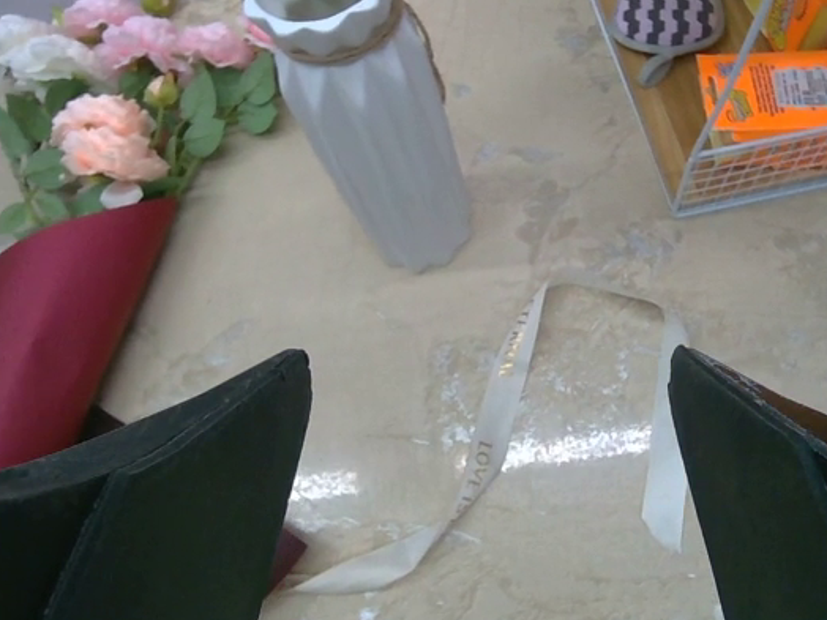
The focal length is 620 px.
In a horizontally mirrored copy of this shot, the vase sits on which side of the dark red paper cone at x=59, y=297, right or left?
Answer: left
Would it be wrong to say the dark red paper cone is in the left half of the picture?
Answer: no
Suppose the picture is rotated 360 degrees. Which side of the gripper would the vase then be on, right or left?
Answer: left
